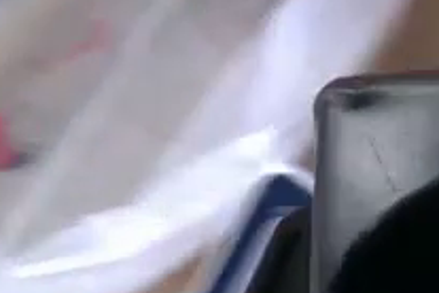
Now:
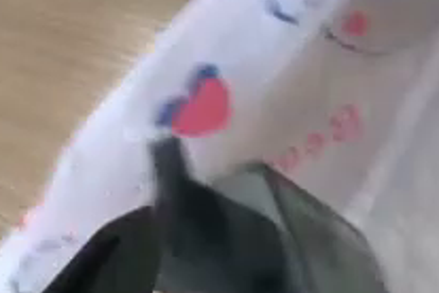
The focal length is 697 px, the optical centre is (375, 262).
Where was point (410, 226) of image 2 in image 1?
[122, 127]
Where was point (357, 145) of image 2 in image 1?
[101, 53]
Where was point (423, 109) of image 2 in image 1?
[153, 29]
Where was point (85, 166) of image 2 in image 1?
out of view
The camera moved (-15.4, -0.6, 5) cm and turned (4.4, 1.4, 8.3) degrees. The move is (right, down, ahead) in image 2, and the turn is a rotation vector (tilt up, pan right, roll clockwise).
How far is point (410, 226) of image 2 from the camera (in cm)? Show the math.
In image 1: (122, 127)
Lens distortion: small
Corrected for the turn = (122, 127) rotated by (-4.4, -1.4, -8.3) degrees = (92, 220)
Parallax in x = 92 − 410 = -318 px
Pixels from centre = 92 − 375 = -283 px
Depth = (focal length × move right − pixels from centre × move ahead) / parallax = (697 × (-15.4) − (-283) × 5) / (-318) = (-10733.8 − (-1415)) / (-318) = -9318.8 / (-318) = 29.3 cm
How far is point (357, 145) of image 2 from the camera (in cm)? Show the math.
In image 1: (101, 53)
Lens distortion: small
Corrected for the turn = (101, 53) rotated by (-4.4, -1.4, -8.3) degrees = (63, 150)
Parallax in x = 63 − 357 = -294 px
Pixels from centre = 63 − 375 = -312 px
Depth = (focal length × move right − pixels from centre × move ahead) / parallax = (697 × (-15.4) − (-312) × 5) / (-294) = (-10733.8 − (-1560)) / (-294) = -9173.8 / (-294) = 31.2 cm
